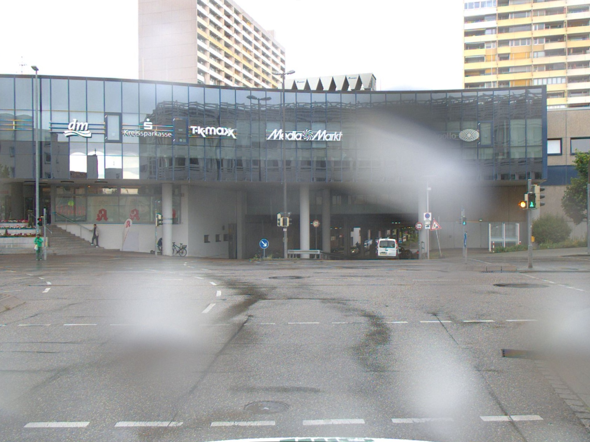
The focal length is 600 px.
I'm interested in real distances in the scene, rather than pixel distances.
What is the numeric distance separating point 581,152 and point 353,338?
4480 centimetres

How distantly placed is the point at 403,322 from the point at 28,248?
3840cm

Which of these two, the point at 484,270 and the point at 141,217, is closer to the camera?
the point at 484,270

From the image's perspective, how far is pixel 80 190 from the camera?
50012mm

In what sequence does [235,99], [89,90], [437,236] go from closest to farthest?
[89,90] → [235,99] → [437,236]

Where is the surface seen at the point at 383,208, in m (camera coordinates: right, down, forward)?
(8.44, -1.14, 56.76)

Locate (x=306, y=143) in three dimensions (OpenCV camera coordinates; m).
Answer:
(0.90, -5.85, 47.11)

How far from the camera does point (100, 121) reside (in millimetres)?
42621

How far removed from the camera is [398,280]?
1788 centimetres

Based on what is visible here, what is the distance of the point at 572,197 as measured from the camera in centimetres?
4629

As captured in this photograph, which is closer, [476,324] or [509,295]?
[476,324]

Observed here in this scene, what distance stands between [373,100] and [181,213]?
18028mm

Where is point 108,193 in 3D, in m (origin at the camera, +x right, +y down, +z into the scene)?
(-15.51, -2.15, 49.48)

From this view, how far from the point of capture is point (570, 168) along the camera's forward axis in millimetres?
52224

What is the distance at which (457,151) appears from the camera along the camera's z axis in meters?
44.5

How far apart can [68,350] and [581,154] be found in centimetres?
4700

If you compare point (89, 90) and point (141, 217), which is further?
point (141, 217)

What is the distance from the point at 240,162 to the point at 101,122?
11430 millimetres

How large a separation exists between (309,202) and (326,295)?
36.8m

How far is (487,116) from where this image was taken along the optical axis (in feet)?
154

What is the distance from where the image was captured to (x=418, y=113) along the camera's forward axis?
47.5 meters

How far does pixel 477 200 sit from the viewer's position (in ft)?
178

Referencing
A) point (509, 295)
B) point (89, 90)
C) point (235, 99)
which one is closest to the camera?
point (509, 295)
